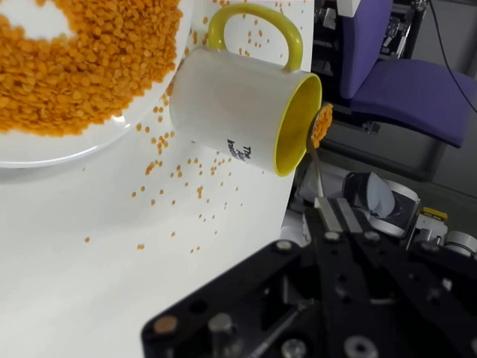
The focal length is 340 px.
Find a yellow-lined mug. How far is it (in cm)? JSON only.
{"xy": [244, 100], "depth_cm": 23.4}
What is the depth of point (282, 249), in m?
0.120
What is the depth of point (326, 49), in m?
1.832
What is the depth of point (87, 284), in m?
0.250
